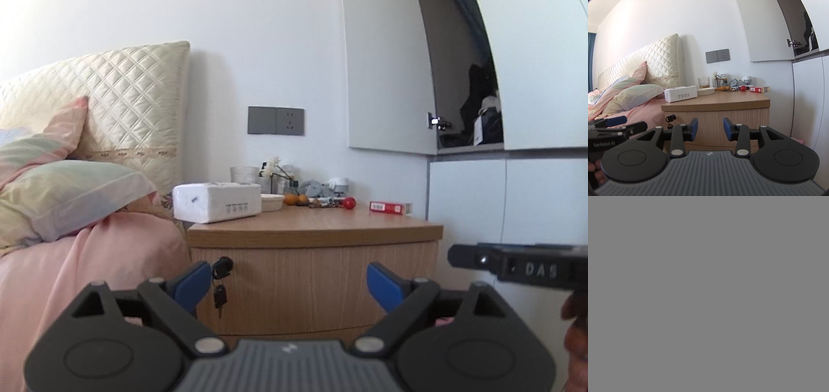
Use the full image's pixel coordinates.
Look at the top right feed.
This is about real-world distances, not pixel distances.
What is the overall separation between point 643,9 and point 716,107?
4.865 ft

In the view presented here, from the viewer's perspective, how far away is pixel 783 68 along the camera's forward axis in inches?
26.46

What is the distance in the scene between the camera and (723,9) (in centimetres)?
71.5

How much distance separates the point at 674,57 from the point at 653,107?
413 millimetres

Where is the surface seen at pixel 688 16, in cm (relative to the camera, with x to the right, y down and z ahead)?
(-19.3, -66.8, 79.6)

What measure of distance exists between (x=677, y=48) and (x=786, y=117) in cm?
99.5

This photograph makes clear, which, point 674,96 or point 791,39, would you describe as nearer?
point 674,96

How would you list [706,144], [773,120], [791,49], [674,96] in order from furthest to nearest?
[773,120]
[791,49]
[674,96]
[706,144]

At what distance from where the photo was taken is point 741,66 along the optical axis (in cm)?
75.8

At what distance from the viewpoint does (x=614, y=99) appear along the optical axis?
0.415m

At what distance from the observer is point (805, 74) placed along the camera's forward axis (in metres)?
0.476

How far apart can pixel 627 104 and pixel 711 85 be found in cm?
57.0

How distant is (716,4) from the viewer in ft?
2.363

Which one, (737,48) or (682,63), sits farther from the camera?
(682,63)

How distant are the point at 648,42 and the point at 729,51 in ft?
2.668

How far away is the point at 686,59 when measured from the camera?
33.71 inches

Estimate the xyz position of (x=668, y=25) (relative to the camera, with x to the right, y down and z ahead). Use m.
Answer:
(-0.385, -0.631, 0.852)

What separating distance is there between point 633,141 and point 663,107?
391 mm

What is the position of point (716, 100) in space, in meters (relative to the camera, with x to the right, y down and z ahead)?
(0.021, 0.026, 0.399)

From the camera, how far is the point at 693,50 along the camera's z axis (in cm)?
83.1

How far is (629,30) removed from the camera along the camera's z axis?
38.92 inches

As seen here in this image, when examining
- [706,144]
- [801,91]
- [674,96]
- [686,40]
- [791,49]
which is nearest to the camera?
[706,144]

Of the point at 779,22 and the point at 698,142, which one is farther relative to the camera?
the point at 779,22
